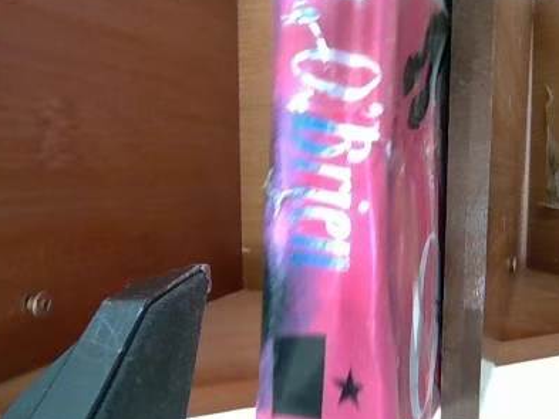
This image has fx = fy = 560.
From the camera, how far is the spot at (346, 414)? Give it in centimeters. Tell me briefly.
=> 10.9 cm from the camera.
Given 5 cm, is the spot at (283, 277) nearer the camera than that?
=> No
Find the distance between the spot at (451, 58) and the camera. Give it in centimeters. Tell me briefly.
=> 14.5 cm.
